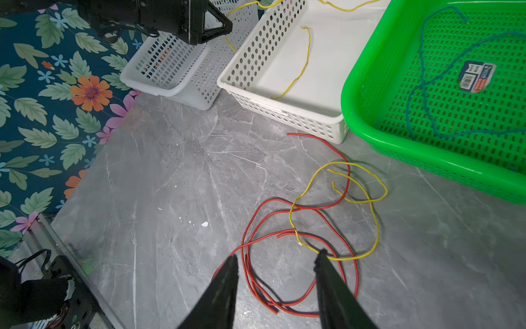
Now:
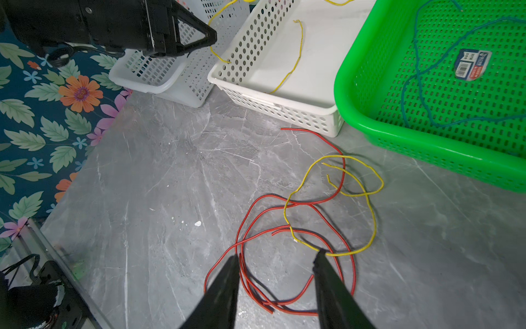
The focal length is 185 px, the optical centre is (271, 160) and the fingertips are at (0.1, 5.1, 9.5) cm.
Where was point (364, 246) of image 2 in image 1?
[367, 252]
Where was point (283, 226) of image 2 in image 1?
[288, 230]
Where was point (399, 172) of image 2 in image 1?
[403, 180]
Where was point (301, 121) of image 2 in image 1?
[307, 127]
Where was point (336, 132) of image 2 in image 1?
[341, 139]
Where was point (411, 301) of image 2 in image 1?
[412, 307]
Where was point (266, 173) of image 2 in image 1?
[272, 177]
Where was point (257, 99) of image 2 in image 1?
[265, 105]
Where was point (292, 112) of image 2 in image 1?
[299, 119]
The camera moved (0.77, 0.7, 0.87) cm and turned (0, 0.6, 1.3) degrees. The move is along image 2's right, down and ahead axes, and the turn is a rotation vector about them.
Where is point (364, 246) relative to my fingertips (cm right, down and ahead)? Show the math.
Match in image 1: (367, 252)
Lens distortion: small
Corrected for the turn = (367, 252) rotated by (0, -0.6, -1.3) degrees = (367, 249)
Parallax in x = 367 - 364 = 3 px, too small to triangulate
Depth ~ 22.9 cm
Right of the camera ~ 11.5 cm
Down from the camera ~ 10.1 cm
Offset = (right, down, depth) - fingertips = (11.5, 10.1, 22.9) - (0.1, 5.1, 9.5) = (11.4, 5.0, 13.4) cm
If I closed now, would that point be between the fingertips? no
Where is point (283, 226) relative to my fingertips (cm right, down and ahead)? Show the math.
Match in image 1: (288, 230)
Lens distortion: small
Corrected for the turn = (288, 230) rotated by (0, -0.6, -1.3) degrees = (288, 230)
Parallax in x = 288 - 283 = 5 px, too small to triangulate
Depth ~ 26.1 cm
Right of the camera ~ 1.8 cm
Down from the camera ~ 8.8 cm
Offset = (right, down, depth) - fingertips = (1.8, 8.8, 26.1) - (0.1, 5.1, 9.5) = (1.7, 3.7, 16.6) cm
If I closed now, would that point be between the fingertips? no
